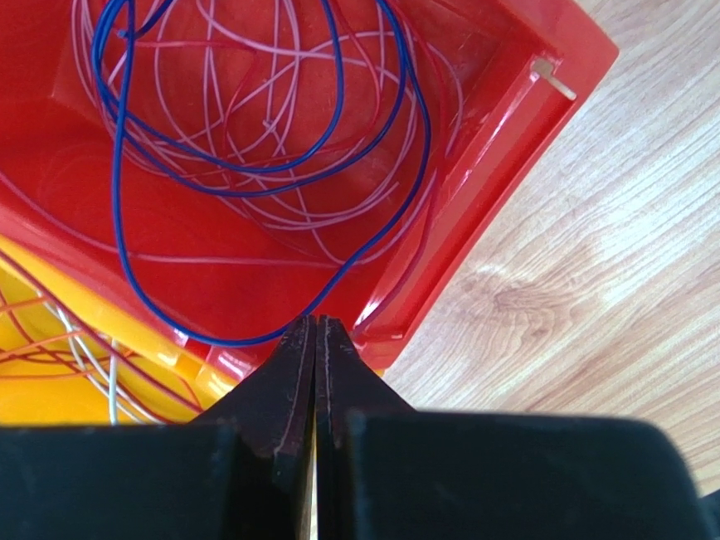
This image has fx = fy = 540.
Is pixel (206, 28) out past 400 millimeters from the camera? Answer: no
What distance separates pixel (624, 48) from pixel (206, 28)? Roughly is fine. Answer: 137 millimeters
How far off is pixel (597, 135) from whoever took this picture? Roughly is fine. Answer: 182 millimeters
What's the range from the camera to pixel (599, 133)? Roughly is fine. Answer: 181 millimeters
400 millimeters — is pixel (683, 237) closer than that to the camera? Answer: yes
For this image, determine the depth of pixel (595, 174). Roughly is fine. Answer: 186 millimeters
How far apart are pixel (595, 174) and pixel (683, 237) in real space, point to point? Roughly is fine. Answer: 37 millimeters
